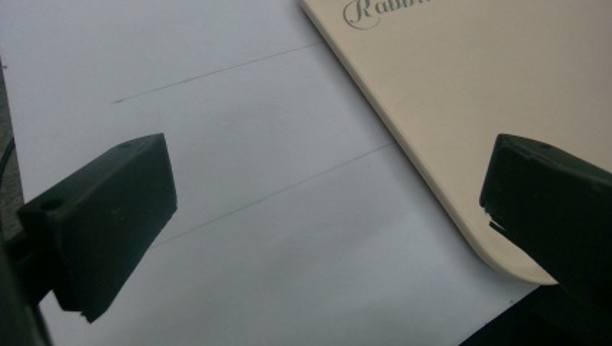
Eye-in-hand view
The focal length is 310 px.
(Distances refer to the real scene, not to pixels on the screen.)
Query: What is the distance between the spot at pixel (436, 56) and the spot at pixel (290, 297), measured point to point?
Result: 7.2 inches
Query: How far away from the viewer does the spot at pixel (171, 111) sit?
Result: 7.0 inches
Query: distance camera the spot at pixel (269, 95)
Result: 7.5 inches
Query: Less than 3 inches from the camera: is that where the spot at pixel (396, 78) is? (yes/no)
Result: no
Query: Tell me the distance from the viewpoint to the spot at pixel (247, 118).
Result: 7.1 inches
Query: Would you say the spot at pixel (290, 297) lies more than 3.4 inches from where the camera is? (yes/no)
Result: yes
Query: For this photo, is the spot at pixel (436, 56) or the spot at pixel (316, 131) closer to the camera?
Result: the spot at pixel (316, 131)
